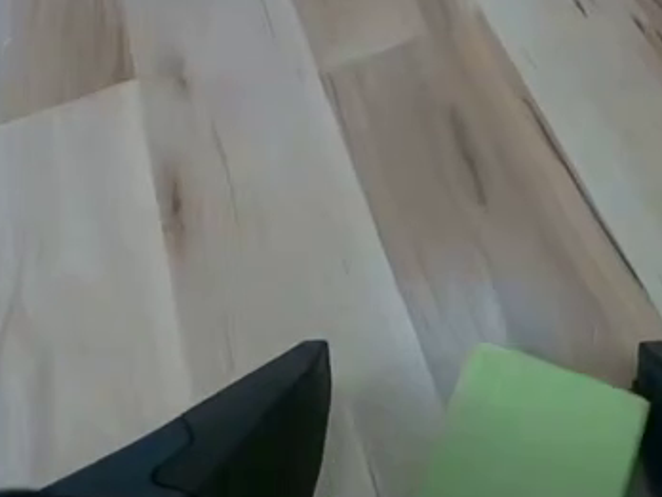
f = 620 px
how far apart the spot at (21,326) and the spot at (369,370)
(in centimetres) ~6.4 cm.
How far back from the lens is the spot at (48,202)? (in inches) ~5.2 in.
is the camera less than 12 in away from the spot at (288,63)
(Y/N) Y.
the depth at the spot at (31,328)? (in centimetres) ~12.0 cm.
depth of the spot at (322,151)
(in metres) ~0.123 m.
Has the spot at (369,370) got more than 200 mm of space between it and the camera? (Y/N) N.
